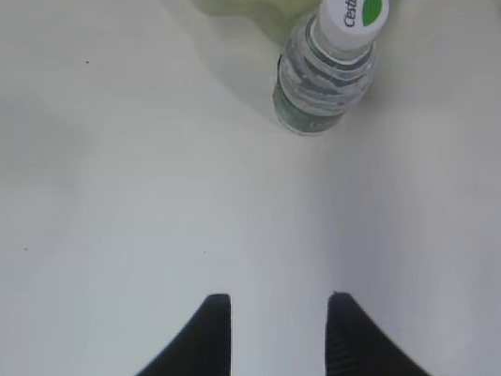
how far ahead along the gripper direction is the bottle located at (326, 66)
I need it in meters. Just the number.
0.171

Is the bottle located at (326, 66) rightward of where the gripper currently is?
yes

